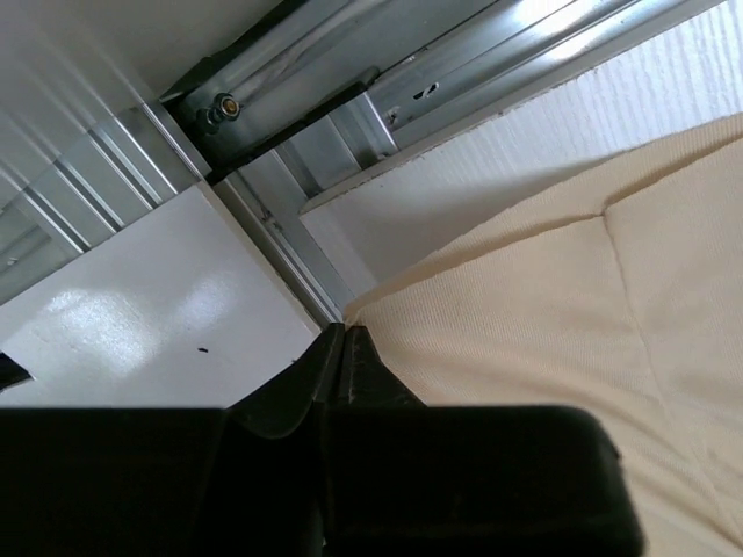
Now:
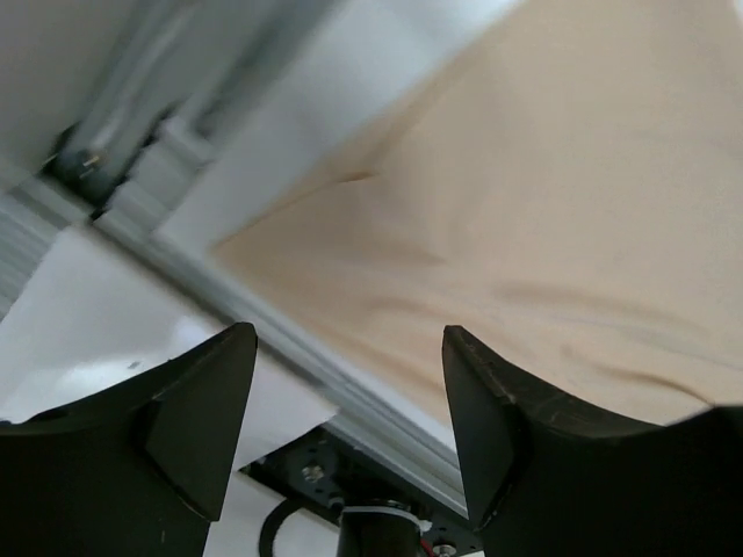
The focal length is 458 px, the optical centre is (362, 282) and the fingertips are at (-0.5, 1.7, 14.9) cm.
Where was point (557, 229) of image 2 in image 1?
out of view
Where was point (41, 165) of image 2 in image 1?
[166, 94]
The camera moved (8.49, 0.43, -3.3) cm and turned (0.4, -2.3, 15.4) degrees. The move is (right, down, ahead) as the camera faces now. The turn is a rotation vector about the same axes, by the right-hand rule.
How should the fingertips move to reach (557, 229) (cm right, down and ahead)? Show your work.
In image 1: out of view, so can't triangulate
Estimated depth ≈ 20.4 cm
Right of the camera = (x - centre x) × depth / focal length = (557 - 362) × 20.4 / 458 = 8.7 cm
Down from the camera = (y - centre y) × depth / focal length = (229 - 282) × 20.4 / 458 = -2.4 cm
Offset = (right, down, depth) - fingertips = (8.7, -2.4, 20.4) - (-0.5, 1.7, 14.9) = (9.2, -4.1, 5.5) cm
Is that point where the fingertips would close? no
